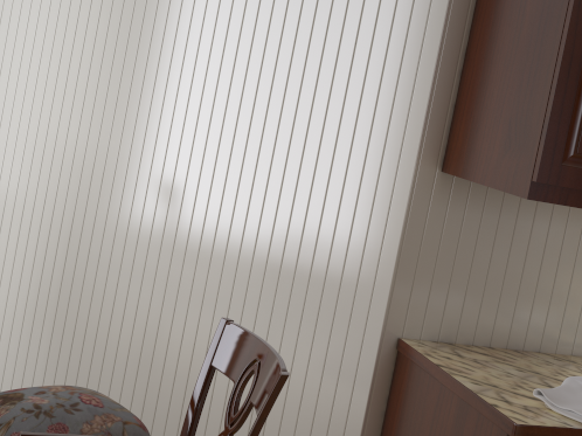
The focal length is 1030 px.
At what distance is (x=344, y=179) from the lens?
9.02 feet

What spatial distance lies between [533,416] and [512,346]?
2.05 feet

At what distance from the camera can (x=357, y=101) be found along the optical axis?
273 centimetres

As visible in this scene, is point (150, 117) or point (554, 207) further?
point (150, 117)

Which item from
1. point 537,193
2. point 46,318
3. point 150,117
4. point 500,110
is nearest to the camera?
point 537,193

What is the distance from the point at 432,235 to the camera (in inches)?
105

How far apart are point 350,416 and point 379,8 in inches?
42.2

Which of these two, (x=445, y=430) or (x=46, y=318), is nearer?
(x=445, y=430)

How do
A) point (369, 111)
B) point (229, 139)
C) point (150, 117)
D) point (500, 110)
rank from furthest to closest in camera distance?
1. point (150, 117)
2. point (229, 139)
3. point (369, 111)
4. point (500, 110)

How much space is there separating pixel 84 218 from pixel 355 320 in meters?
1.12

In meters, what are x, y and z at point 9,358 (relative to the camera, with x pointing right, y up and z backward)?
(-0.95, -0.47, -3.63)

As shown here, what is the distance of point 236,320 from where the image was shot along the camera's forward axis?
2982 millimetres

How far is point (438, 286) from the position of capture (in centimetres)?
269

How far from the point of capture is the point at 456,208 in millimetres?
2666

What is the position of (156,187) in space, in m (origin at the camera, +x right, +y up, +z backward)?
(-0.41, 0.09, -3.20)

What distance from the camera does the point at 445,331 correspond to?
2.72 meters

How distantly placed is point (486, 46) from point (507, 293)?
689mm

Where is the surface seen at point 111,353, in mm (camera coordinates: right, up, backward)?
(-558, -422, -3312)

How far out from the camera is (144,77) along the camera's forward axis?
3253mm

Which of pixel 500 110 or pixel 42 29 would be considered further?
pixel 42 29

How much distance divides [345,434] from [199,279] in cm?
66

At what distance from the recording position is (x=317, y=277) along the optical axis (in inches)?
110

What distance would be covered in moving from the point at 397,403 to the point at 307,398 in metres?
0.28
